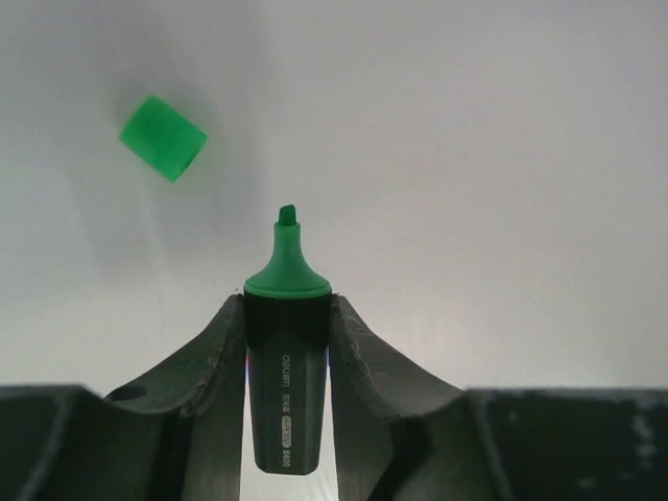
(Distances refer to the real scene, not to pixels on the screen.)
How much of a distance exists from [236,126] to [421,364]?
15.3 centimetres

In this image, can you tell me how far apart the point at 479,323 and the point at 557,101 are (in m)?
0.117

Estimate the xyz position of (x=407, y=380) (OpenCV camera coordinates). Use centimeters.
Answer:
(1.3, 2.3, 8.1)

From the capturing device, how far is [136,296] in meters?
0.210

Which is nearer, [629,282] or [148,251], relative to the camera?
[148,251]

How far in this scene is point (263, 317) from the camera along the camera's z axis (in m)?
0.135

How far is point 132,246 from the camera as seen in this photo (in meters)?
0.206

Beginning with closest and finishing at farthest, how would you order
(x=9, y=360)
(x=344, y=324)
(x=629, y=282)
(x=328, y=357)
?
(x=344, y=324), (x=328, y=357), (x=9, y=360), (x=629, y=282)

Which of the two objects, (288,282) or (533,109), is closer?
(288,282)

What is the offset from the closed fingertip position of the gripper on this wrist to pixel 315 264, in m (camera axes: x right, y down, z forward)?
(0.005, -0.011, 0.074)

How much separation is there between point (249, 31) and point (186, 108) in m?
0.045

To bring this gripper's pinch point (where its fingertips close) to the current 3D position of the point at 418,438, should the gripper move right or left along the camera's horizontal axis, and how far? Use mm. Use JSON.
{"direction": "right", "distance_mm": 24}

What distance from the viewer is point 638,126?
0.788 feet

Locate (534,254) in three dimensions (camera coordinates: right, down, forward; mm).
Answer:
(103, 2, 241)

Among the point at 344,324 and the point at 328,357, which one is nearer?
the point at 344,324

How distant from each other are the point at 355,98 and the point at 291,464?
0.160 m

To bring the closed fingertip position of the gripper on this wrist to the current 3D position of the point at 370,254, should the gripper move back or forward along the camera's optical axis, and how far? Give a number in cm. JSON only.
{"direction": "forward", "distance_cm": 7.8}

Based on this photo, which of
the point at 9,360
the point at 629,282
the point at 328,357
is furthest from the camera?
the point at 629,282

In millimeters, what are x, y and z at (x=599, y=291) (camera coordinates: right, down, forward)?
(141, 22, 251)

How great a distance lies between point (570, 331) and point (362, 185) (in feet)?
0.458

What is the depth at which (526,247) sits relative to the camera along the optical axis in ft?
0.788

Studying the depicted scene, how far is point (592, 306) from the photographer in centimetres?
25.2

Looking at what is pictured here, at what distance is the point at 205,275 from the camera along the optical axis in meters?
0.214

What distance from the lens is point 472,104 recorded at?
0.734 ft

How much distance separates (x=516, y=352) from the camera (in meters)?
0.248

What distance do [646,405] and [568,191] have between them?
229 mm

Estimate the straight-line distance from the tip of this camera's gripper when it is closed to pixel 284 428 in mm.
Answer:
43
